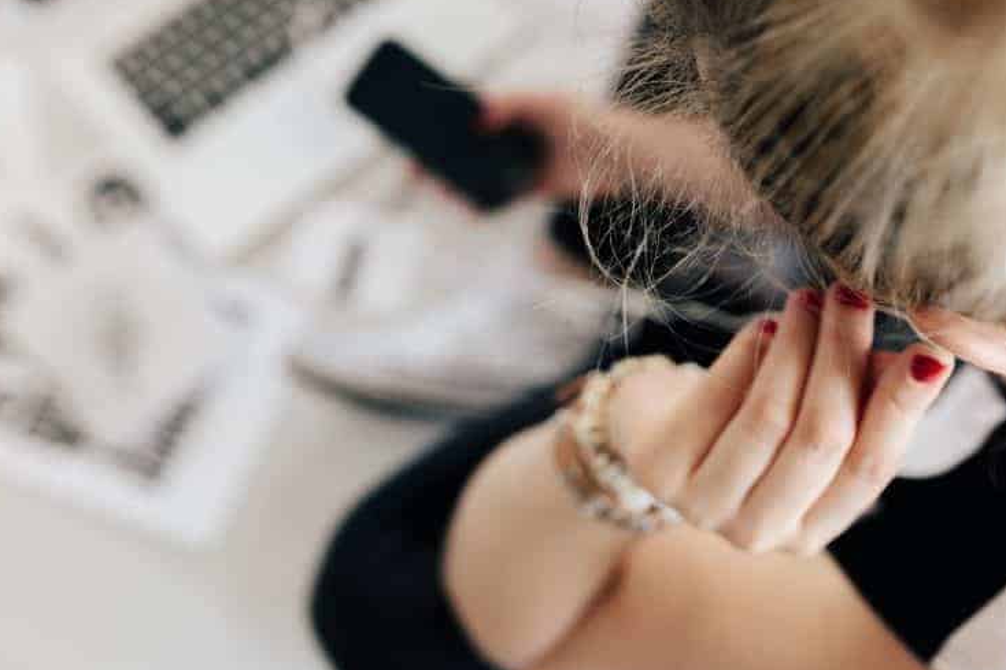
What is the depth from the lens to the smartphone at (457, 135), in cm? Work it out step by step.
Edge pixels: (355, 73), (533, 187)
True span across the line of sight ≈ 15.8 cm
Apparent span = √((533 - 355)² + (187 - 73)²) = 211 px
Focal length ≈ 1040 px
Depth = focal length × true span / apparent span = 1040 × 15.8 / 211 = 77.9 cm
